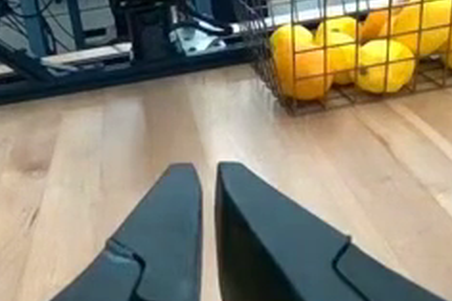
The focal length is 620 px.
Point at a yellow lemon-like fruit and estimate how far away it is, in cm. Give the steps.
Location: (384, 71)
Edge pixels: (359, 67), (414, 67)
Size in pixels = 414 - 359 = 55 px
Real size ≈ 5.2 cm
Distance = focal length · real size / size in pixels = 620 · 5.2 / 55 = 58.6 cm
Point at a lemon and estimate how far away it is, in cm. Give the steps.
Location: (422, 22)
Edge pixels: (404, 4), (448, 35)
Size in pixels = √((448 - 404)² + (35 - 4)²) = 54 px
Real size ≈ 5.2 cm
Distance = focal length · real size / size in pixels = 620 · 5.2 / 54 = 59.7 cm
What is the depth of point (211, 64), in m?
0.755
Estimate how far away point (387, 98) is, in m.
0.580
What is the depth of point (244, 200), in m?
0.089
